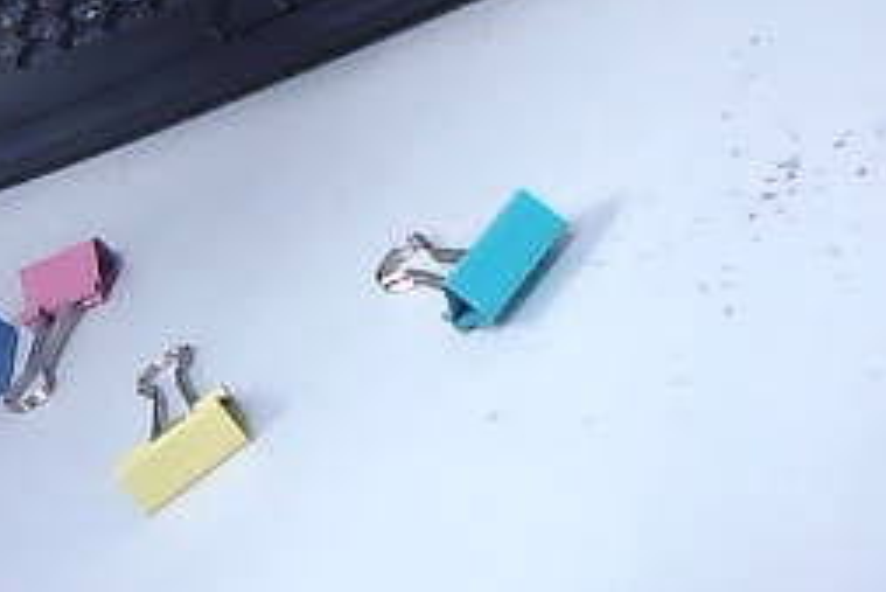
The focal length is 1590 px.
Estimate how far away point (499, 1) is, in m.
0.407
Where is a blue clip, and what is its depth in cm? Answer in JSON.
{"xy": [488, 278], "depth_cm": 29.5}
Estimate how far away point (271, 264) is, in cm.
36.8
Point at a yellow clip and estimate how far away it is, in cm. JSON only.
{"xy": [183, 446], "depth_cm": 31.8}
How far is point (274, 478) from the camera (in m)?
0.303
